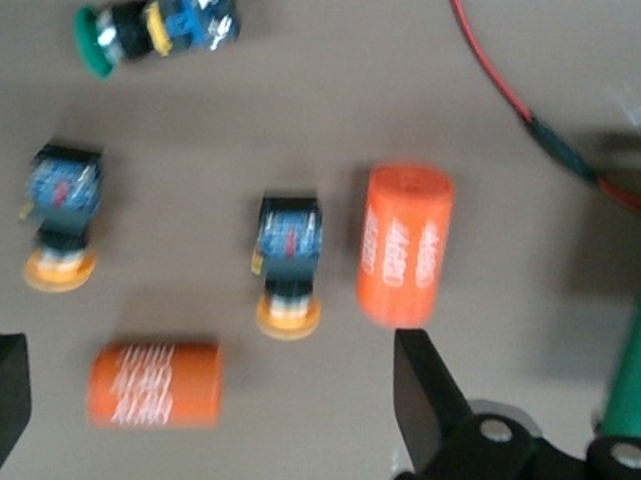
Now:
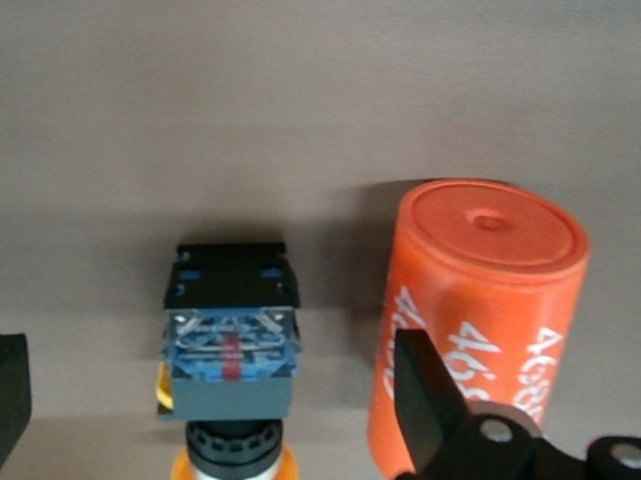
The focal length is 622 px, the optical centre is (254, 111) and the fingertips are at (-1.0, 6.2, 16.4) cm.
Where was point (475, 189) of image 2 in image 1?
[407, 168]
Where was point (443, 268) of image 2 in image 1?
[386, 201]
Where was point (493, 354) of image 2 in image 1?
[406, 244]
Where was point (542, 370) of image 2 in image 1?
[431, 254]
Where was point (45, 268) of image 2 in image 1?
[199, 203]
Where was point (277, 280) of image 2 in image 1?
[312, 209]
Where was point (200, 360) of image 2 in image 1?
[274, 248]
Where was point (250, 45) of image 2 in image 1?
[301, 100]
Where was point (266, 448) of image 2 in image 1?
[304, 296]
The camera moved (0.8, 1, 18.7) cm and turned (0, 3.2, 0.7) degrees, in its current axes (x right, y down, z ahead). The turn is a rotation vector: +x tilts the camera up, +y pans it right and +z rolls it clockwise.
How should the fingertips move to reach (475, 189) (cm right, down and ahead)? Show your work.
In image 1: (407, 168)
Lens distortion: small
Corrected for the turn = (407, 168) rotated by (0, -3.2, -0.7) degrees = (371, 166)
Shift in x = 371 - 475 = -104 px
Pixels from centre = 371 - 254 = 117 px
Depth = (focal length * move right - pixels from centre * move ahead) / shift = (622 * 0.8 - 117 * 18.7) / (-104) = (497.6 - 2187.9) / (-104) = -1690.3 / (-104) = 16.3 cm
Right of the camera = (x - centre x) * depth / focal length = (475 - 254) * 16.3 / 622 = 5.8 cm
Down from the camera = (y - centre y) * depth / focal length = (189 - 111) * 16.3 / 622 = 2.0 cm
Offset = (right, down, depth) - fingertips = (5.8, 2.0, 16.3) - (-1.0, 6.2, 16.4) = (6.8, -4.2, -0.1) cm
Between the fingers? no
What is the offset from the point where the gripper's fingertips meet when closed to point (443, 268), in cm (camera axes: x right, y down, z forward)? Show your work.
In image 1: (386, 201)
Lens distortion: small
Corrected for the turn = (386, 201) rotated by (0, -3.2, -0.7) degrees = (351, 199)
Shift in x = 351 - 443 = -92 px
Pixels from centre = 351 - 254 = 97 px
Depth = (focal length * move right - pixels from centre * move ahead) / shift = (622 * 0.8 - 97 * 18.7) / (-92) = (497.6 - 1813.9) / (-92) = -1316.3 / (-92) = 14.3 cm
Right of the camera = (x - centre x) * depth / focal length = (443 - 254) * 14.3 / 622 = 4.3 cm
Down from the camera = (y - centre y) * depth / focal length = (268 - 111) * 14.3 / 622 = 3.6 cm
Offset = (right, down, depth) - fingertips = (4.3, 3.6, 14.3) - (-1.0, 6.2, 16.4) = (5.3, -2.6, -2.1) cm
Between the fingers? no
